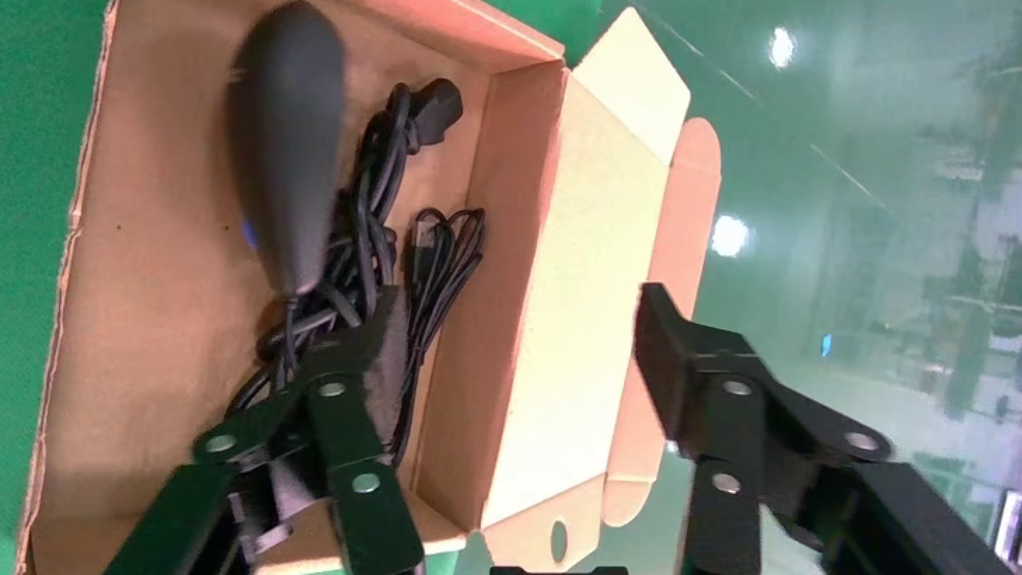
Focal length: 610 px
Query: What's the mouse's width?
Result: 1.6 inches wide.
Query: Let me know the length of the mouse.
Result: Roughly 4.4 inches at its longest.
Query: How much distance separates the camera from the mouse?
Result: The mouse sits about 8.9 inches away.
